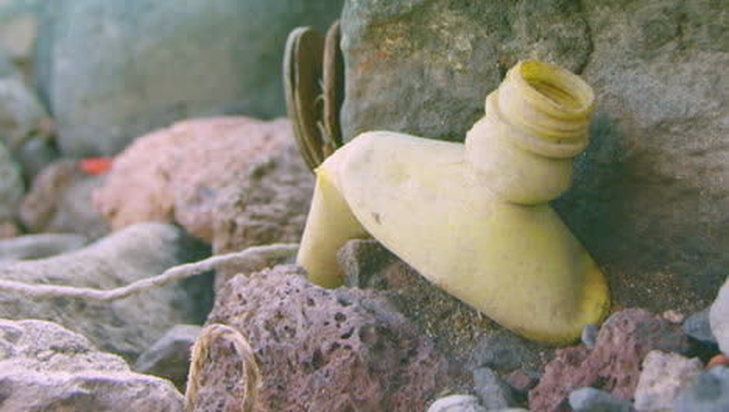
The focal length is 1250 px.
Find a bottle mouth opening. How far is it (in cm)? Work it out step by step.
Location: (555, 89)
Opposite edges: (514, 67), (592, 110)
Size in pixels = sqrt((592 - 514)^2 + (110 - 67)^2) = 89 px
Actual size ≈ 3.8 cm
Depth = focal length * actual size / size in pixels = 1250 * 3.8 / 89 = 53.4 cm
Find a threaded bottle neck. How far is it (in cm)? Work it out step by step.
Location: (542, 110)
Opposite edges: (497, 89), (588, 128)
Size in pixels = sqrt((588 - 497)^2 + (128 - 89)^2) = 99 px
Actual size ≈ 4.1 cm
Depth = focal length * actual size / size in pixels = 1250 * 4.1 / 99 = 51.8 cm
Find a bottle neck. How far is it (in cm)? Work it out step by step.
Location: (531, 133)
Opposite edges: (503, 197), (561, 69)
Size in pixels = sqrt((561 - 503)^2 + (197 - 69)^2) = 141 px
Actual size ≈ 6.0 cm
Depth = focal length * actual size / size in pixels = 1250 * 6.0 / 141 = 53.2 cm
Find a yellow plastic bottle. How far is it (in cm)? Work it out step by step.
Location: (475, 208)
Opposite edges: (313, 198), (553, 211)
Size in pixels = sqrt((553 - 313)^2 + (211 - 198)^2) = 240 px
Actual size ≈ 10.7 cm
Depth = focal length * actual size / size in pixels = 1250 * 10.7 / 240 = 55.7 cm
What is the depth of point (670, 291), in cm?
57.5
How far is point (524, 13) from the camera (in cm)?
58.9
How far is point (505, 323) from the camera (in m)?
0.556
